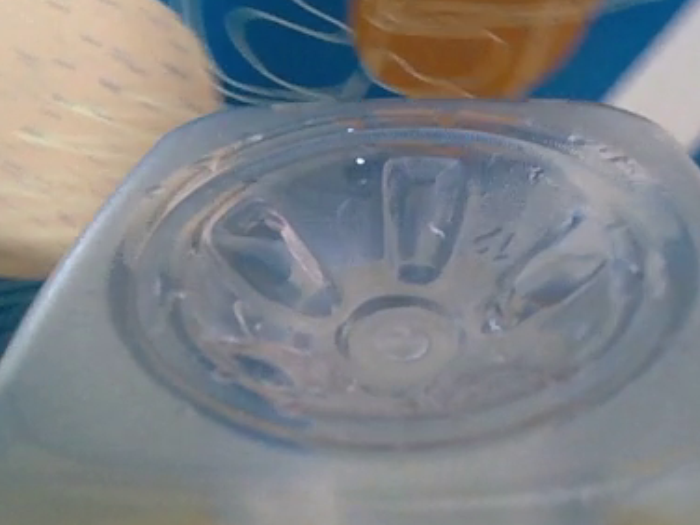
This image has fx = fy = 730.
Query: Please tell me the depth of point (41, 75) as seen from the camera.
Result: Maybe 32.4 centimeters.
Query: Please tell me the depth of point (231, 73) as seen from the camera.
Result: Maybe 36.0 centimeters.
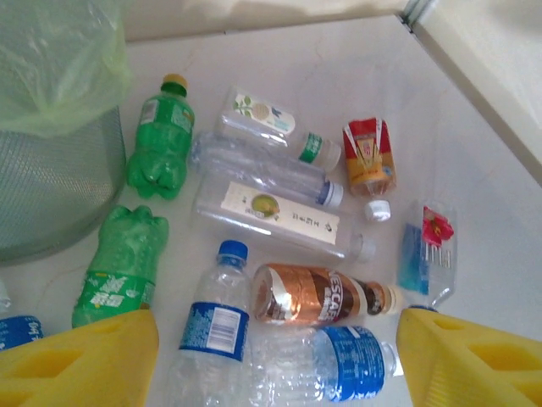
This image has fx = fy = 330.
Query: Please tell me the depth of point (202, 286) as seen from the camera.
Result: Maybe 30.8 centimeters.
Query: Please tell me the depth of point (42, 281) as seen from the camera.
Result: Maybe 31.3 centimeters.
